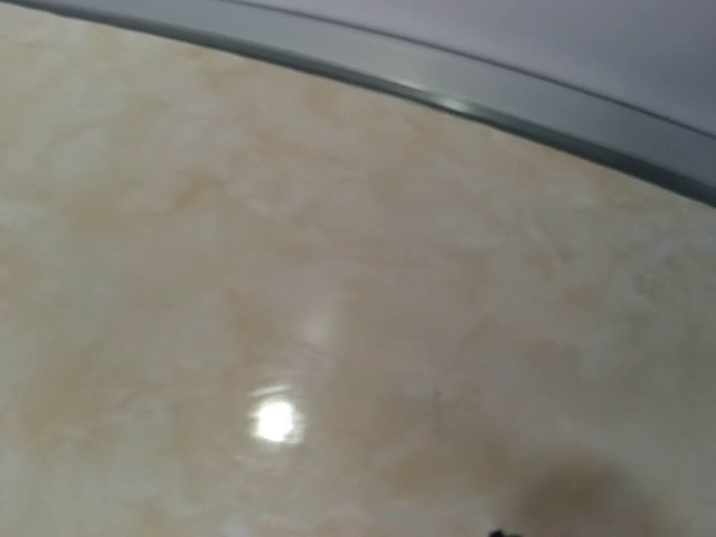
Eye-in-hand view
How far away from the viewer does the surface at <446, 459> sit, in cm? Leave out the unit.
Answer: 14.0
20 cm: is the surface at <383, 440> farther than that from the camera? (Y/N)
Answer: N
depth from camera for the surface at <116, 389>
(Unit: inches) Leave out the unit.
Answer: 6.1
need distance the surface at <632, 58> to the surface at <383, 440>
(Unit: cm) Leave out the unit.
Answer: 14.3
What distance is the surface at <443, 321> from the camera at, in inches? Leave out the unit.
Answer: 6.0
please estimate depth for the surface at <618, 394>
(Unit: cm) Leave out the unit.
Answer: 14.2
